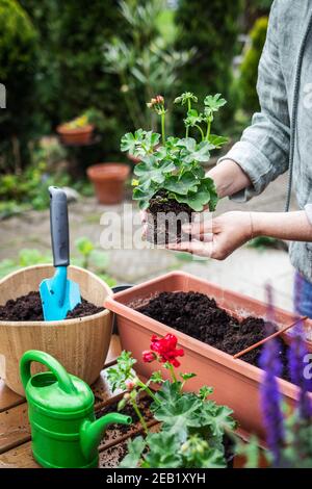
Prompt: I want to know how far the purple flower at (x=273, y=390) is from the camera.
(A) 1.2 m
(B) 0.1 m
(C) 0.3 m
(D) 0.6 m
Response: A

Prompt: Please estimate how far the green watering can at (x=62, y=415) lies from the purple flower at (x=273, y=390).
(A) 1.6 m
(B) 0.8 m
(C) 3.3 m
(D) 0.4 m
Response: D

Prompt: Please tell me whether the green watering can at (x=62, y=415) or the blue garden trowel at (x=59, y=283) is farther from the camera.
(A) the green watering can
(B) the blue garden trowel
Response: B

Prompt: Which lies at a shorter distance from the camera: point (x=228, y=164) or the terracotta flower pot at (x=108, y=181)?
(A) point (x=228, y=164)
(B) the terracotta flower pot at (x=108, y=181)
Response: A

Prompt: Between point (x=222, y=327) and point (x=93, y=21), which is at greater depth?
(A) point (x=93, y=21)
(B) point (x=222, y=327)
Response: A

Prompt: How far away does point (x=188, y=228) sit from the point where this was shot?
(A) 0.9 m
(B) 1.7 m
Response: B

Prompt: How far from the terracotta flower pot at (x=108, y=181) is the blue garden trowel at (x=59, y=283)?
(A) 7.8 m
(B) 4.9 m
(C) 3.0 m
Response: C

